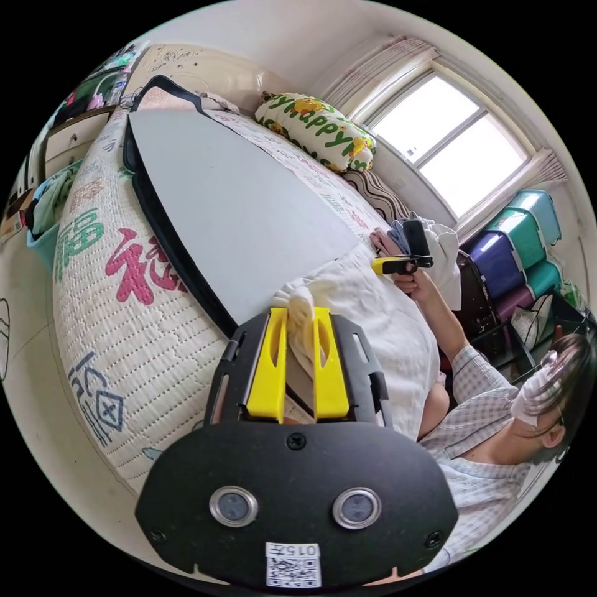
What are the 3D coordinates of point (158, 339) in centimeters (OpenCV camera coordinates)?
(-12.6, 3.3, 12.3)

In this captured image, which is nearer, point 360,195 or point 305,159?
point 305,159

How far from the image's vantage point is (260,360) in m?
0.08

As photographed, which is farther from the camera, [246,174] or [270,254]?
[246,174]

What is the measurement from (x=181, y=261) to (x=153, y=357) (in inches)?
4.15

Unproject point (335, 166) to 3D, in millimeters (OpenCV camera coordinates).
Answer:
(291, -1130, 1168)

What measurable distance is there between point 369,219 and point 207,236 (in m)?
0.90

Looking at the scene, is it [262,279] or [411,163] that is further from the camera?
[411,163]

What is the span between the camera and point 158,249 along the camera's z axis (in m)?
0.16

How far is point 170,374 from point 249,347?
0.10m

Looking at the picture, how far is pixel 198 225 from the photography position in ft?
0.63

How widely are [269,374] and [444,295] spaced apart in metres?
0.80

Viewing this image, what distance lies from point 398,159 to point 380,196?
2.091 feet

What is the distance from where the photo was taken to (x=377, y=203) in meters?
1.27

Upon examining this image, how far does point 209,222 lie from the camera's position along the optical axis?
0.679 ft

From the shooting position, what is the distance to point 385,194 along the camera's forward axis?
4.080 ft

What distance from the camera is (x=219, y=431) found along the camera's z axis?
1.81 inches

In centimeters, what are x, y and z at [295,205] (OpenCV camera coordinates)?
(-1.1, -22.9, 37.4)

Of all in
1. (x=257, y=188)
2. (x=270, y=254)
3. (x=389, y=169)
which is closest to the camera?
(x=270, y=254)

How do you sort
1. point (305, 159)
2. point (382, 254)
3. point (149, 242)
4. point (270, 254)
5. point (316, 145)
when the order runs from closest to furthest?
1. point (149, 242)
2. point (270, 254)
3. point (382, 254)
4. point (305, 159)
5. point (316, 145)

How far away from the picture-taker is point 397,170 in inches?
51.21

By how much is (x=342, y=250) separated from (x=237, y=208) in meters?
0.23

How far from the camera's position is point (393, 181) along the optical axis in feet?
4.50
